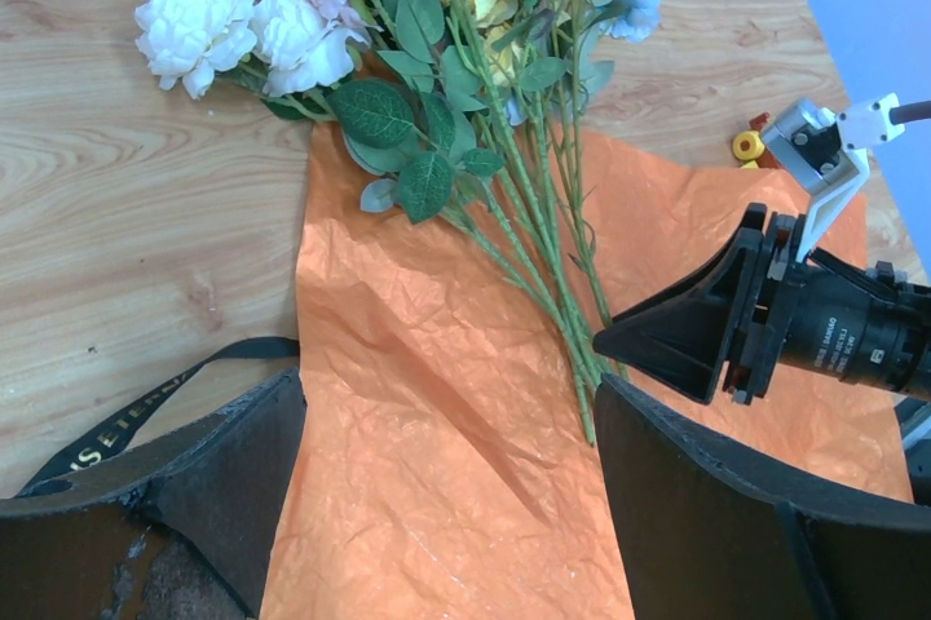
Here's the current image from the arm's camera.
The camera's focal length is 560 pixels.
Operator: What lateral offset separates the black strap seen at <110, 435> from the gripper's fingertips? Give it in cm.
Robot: left by 16.1
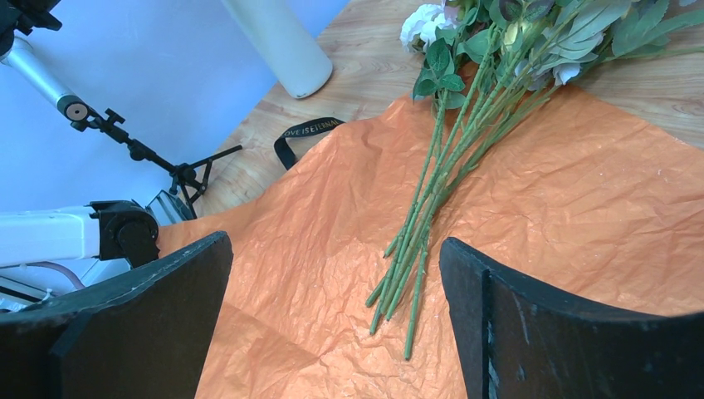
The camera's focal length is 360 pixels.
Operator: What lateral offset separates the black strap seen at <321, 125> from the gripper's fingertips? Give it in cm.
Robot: left by 3.8
